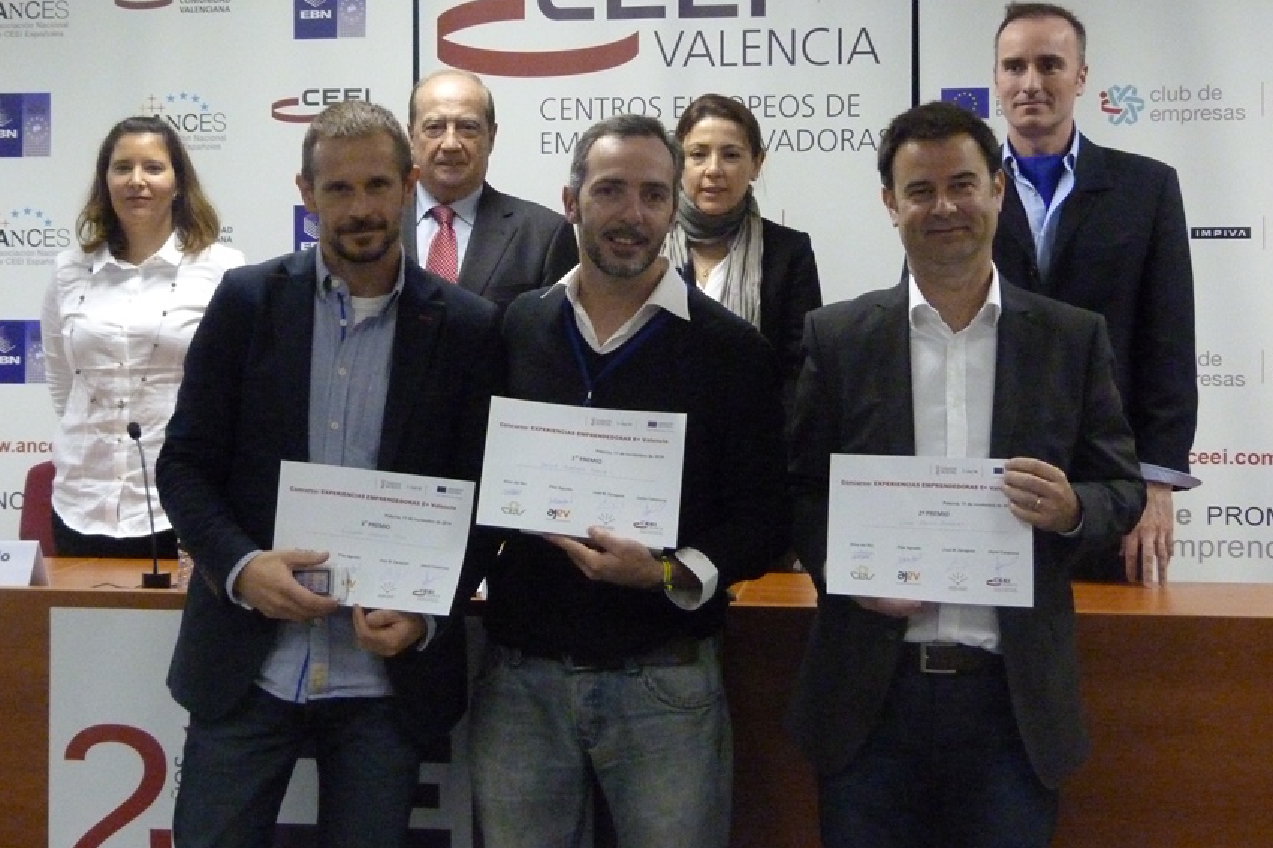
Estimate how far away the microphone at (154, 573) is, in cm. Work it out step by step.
Edges: (138, 424), (154, 589)
Real size parallel to the image plane ~ 29.7 cm
Size in pixels = sqrt((154 - 138)**2 + (589 - 424)**2) = 166 px
Focal length ~ 2260 px
Depth = focal length * real size / size in pixels = 2260 * 29.7 / 166 = 404.3 cm
